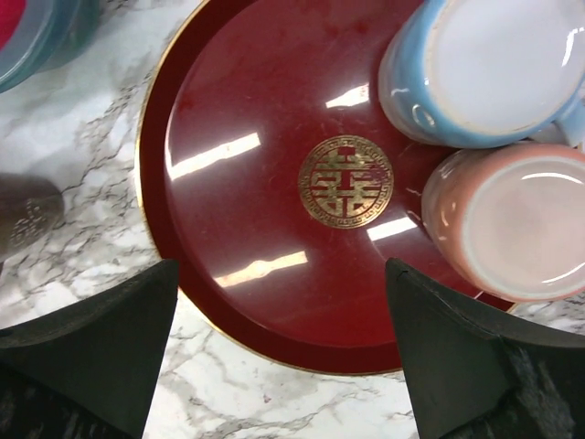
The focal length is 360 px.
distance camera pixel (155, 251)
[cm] about 27.0 cm
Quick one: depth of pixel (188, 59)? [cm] about 24.9 cm
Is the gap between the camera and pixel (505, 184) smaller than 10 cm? nope
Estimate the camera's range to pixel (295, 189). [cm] about 27.4 cm
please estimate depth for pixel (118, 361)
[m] about 0.099 m
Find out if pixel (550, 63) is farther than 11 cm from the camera yep
